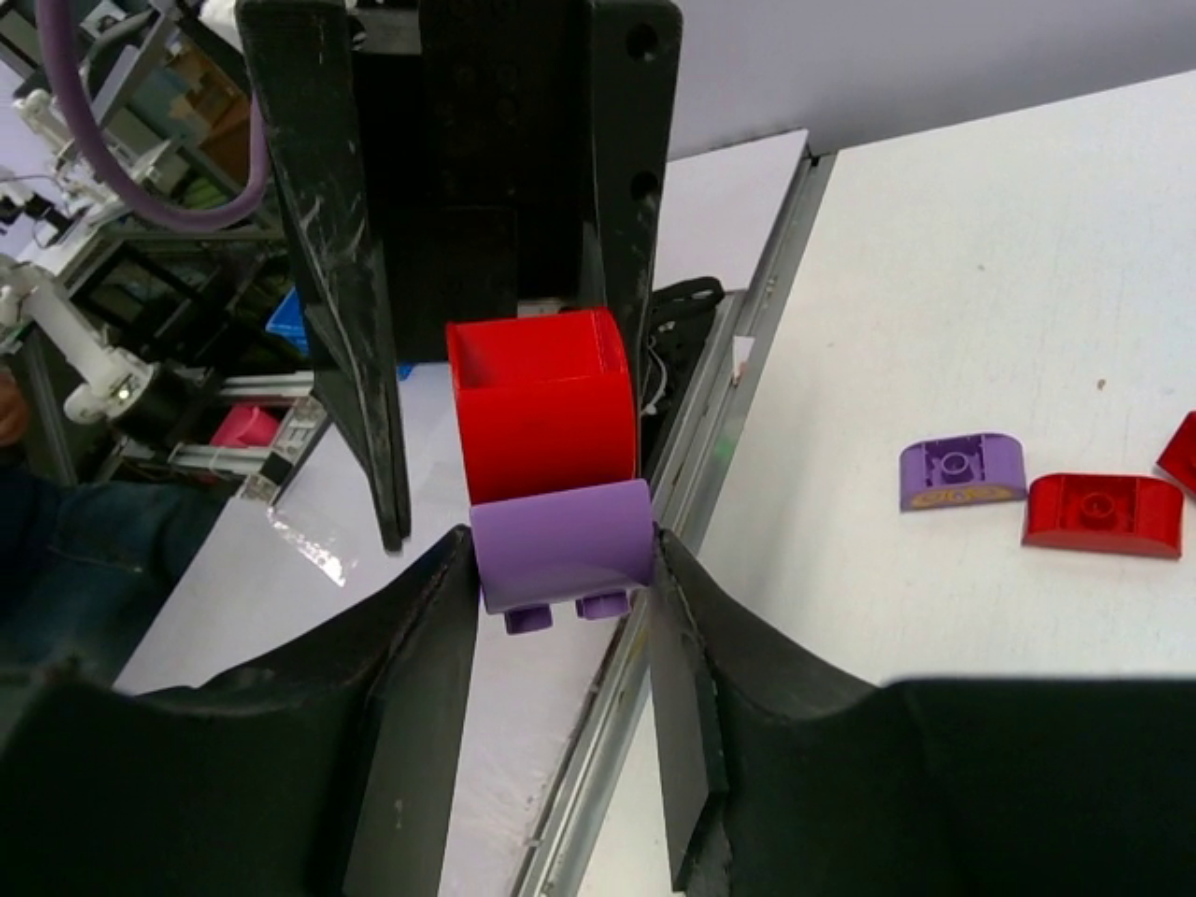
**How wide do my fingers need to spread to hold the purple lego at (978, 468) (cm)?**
Approximately 3.7 cm

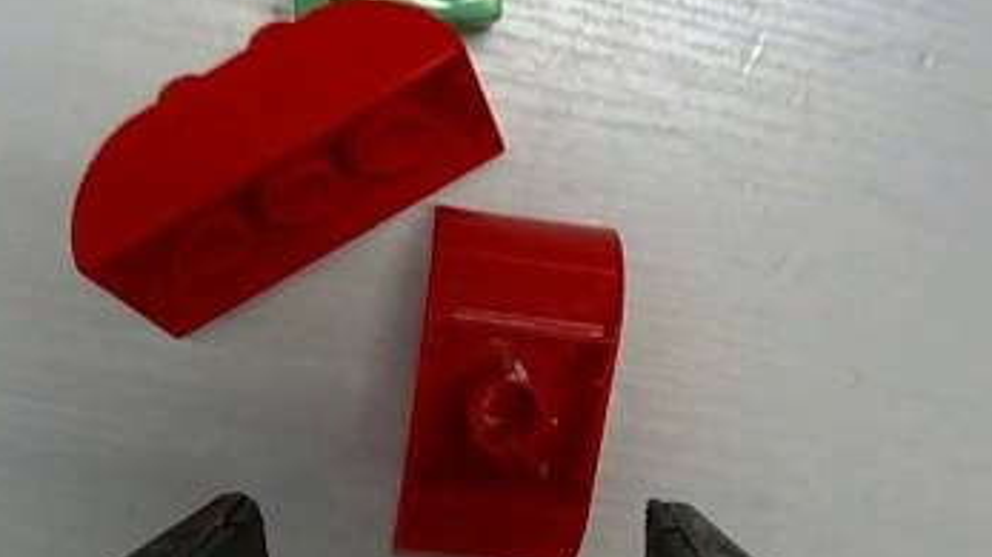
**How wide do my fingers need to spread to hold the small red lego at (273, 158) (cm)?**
Approximately 3.3 cm

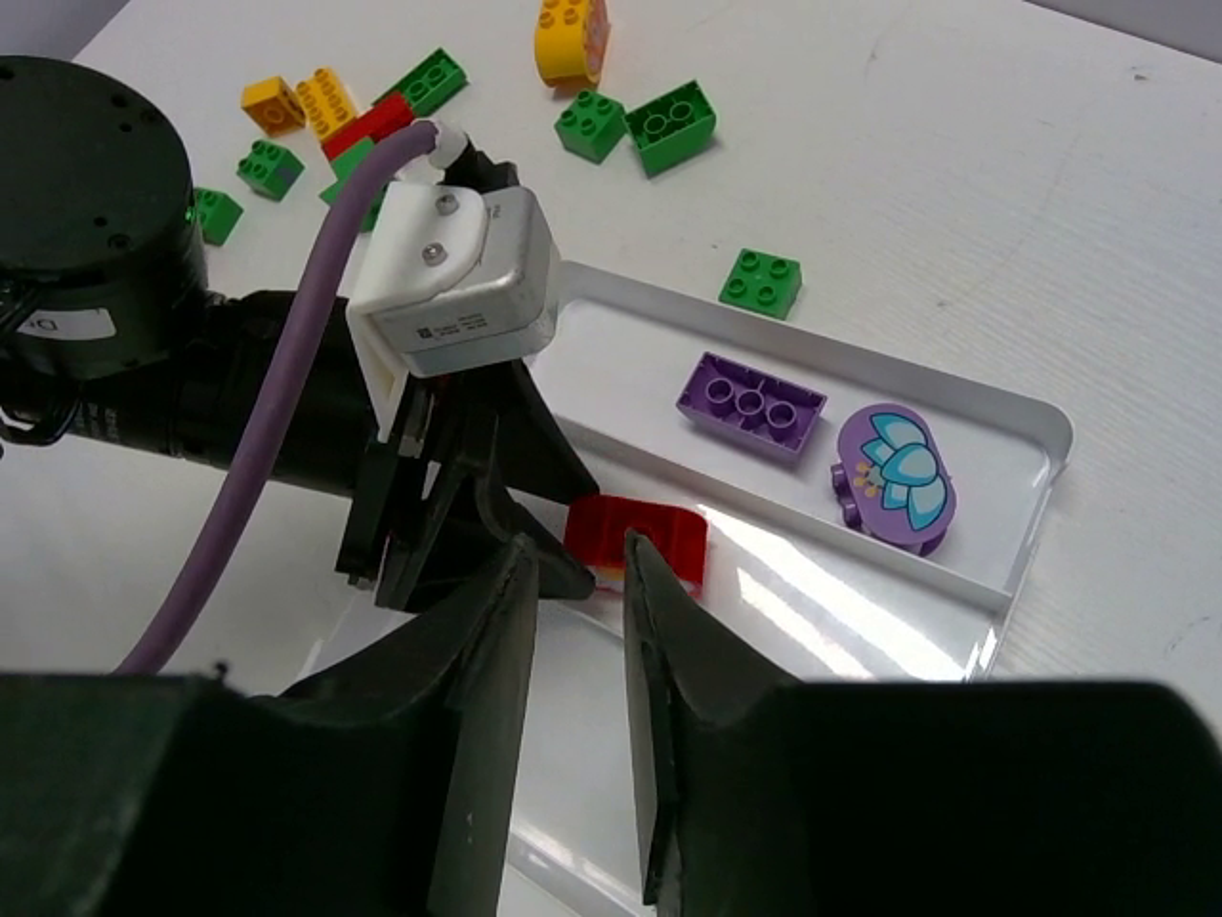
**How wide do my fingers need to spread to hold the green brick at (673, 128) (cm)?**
Approximately 4.7 cm

